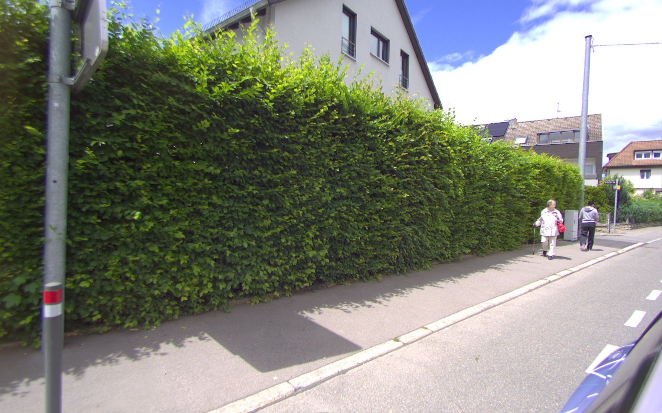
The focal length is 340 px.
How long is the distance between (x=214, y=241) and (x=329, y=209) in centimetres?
178

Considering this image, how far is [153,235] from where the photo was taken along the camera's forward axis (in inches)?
150

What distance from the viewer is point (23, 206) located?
121 inches

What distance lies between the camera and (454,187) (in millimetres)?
7660

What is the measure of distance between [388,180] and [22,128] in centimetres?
477

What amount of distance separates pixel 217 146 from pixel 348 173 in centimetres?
217

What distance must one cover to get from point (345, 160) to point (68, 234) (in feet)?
12.0

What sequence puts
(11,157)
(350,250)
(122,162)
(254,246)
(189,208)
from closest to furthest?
(11,157) → (122,162) → (189,208) → (254,246) → (350,250)

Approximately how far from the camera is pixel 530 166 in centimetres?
1152

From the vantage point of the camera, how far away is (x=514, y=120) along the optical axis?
3693 centimetres

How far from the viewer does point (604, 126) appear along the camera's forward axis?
3119cm

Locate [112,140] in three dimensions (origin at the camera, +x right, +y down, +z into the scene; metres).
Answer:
(-2.16, -0.60, 3.46)

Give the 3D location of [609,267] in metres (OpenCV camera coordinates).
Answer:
(6.95, 1.55, 8.42)

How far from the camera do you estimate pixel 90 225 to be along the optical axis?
3.43 metres

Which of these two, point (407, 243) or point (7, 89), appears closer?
point (7, 89)

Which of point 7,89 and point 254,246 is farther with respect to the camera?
point 254,246

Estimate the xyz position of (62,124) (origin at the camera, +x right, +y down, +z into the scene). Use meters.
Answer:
(-2.38, -0.68, 3.08)

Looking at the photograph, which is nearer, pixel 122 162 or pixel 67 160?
pixel 67 160

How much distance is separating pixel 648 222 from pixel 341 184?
29302 mm

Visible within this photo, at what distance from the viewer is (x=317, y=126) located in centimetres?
494

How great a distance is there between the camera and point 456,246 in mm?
8109

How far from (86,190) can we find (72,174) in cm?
18

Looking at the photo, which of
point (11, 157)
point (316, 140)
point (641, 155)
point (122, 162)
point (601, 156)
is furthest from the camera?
point (641, 155)
